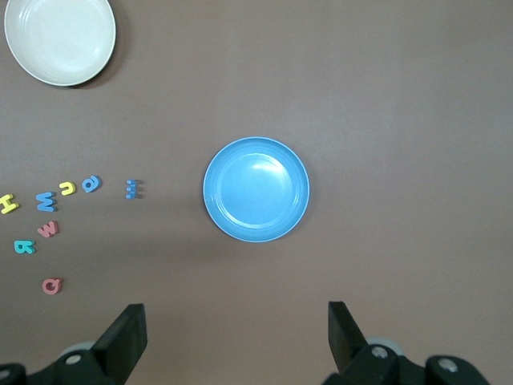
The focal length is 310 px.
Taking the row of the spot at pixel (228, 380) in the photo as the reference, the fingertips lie above it.
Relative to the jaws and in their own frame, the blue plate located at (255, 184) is 0.9 cm to the right, 2.8 cm up and 43.8 cm forward.
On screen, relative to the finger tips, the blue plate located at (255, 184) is higher.
